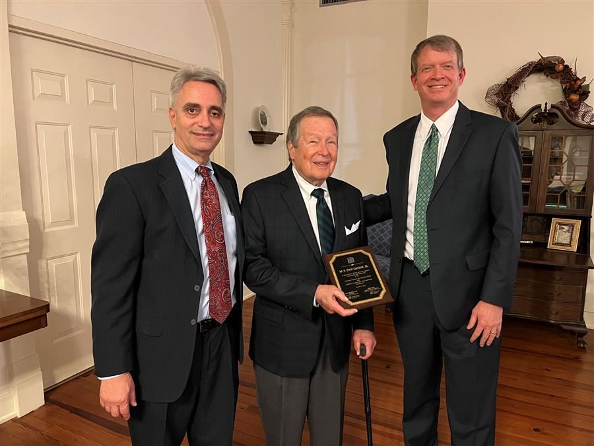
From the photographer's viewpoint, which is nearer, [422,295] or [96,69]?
[422,295]

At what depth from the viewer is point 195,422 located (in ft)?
4.93

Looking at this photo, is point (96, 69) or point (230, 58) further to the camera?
point (230, 58)

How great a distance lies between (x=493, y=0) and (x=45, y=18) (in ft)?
12.0

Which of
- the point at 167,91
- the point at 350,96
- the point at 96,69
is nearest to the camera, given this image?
the point at 96,69

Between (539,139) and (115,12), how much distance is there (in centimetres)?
352

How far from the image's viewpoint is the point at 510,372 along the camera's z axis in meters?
3.14

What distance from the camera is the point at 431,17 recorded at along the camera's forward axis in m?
4.21

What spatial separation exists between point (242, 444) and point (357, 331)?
111cm

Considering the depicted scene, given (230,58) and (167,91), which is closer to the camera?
(167,91)

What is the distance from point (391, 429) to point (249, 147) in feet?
10.5

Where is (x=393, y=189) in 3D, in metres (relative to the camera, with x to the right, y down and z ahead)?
(0.41, -0.14, 1.87)

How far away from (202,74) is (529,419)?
2609 millimetres

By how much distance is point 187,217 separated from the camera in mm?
1337

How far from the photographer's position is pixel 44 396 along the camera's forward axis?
9.07 feet

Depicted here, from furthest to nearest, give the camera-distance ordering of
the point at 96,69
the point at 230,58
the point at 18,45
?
the point at 230,58 > the point at 96,69 > the point at 18,45

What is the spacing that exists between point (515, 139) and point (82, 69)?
2.70 meters

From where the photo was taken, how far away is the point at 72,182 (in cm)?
292

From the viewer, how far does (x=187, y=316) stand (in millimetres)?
1342

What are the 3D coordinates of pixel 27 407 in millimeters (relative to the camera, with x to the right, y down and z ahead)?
(-1605, 1096, 2592)

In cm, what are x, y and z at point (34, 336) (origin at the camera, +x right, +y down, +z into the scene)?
(-161, 70, 268)

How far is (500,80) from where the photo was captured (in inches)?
158

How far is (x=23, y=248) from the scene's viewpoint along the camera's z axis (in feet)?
8.23
